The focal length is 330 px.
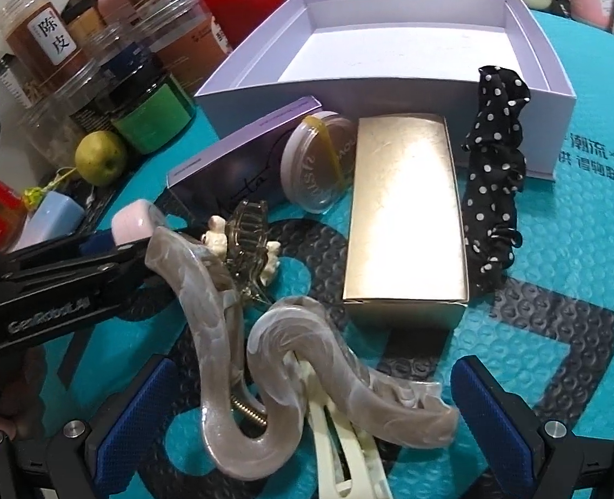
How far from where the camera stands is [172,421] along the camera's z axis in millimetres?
144

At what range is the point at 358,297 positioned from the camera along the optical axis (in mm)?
114

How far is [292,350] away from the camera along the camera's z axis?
0.317 feet

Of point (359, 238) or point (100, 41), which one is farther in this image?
point (100, 41)

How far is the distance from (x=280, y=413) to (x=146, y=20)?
0.33 m

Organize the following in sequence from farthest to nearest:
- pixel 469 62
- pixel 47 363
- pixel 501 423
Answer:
1. pixel 469 62
2. pixel 47 363
3. pixel 501 423

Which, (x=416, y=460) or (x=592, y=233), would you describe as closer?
(x=416, y=460)

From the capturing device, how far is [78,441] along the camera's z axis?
0.190 feet

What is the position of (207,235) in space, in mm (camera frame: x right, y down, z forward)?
(-42, -6, 138)

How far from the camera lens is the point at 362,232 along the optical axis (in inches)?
5.01

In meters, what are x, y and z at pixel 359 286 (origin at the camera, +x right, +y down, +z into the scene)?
(0.018, 0.013, 0.116)

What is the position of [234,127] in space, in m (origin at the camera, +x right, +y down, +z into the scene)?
(-0.048, -0.082, 0.209)

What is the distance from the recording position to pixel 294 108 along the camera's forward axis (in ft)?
0.54

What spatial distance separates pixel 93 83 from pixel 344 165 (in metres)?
0.28

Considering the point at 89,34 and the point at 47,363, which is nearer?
the point at 47,363

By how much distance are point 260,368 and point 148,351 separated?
108 mm

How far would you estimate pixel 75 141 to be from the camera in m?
0.30

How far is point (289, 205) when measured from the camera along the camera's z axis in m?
0.20

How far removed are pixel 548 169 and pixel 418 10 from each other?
239 millimetres

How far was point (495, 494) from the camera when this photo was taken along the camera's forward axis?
90 millimetres

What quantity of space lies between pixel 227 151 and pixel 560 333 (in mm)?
182

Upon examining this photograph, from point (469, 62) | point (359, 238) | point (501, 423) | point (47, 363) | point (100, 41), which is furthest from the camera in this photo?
point (100, 41)

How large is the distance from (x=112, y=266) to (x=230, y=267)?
5.1 centimetres
